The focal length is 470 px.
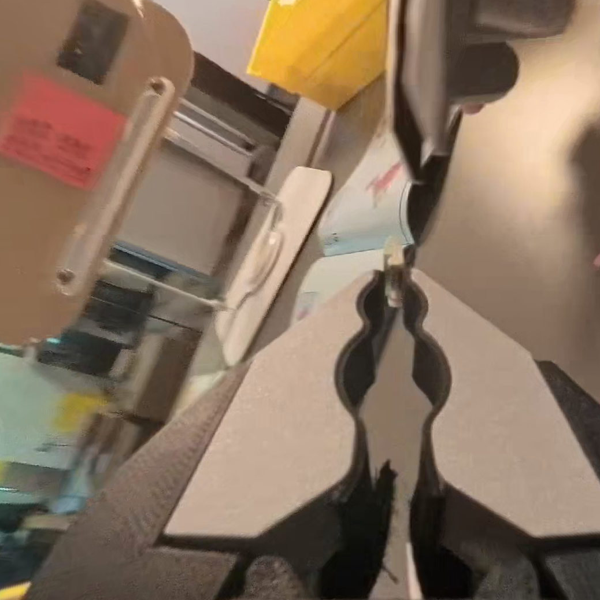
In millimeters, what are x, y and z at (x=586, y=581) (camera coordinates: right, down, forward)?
(36, 36, 51)

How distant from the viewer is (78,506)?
545.3 centimetres

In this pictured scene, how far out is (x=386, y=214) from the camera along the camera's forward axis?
1.014 ft

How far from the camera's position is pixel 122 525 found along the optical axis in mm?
71

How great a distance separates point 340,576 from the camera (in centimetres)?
20.3

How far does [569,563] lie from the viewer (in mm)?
53

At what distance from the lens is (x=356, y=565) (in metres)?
0.203

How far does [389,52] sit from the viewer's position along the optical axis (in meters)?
0.207

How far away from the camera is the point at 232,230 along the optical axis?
431.2 cm

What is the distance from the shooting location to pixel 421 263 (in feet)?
0.905

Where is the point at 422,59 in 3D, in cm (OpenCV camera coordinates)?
(4.4, -8.1, 15.5)
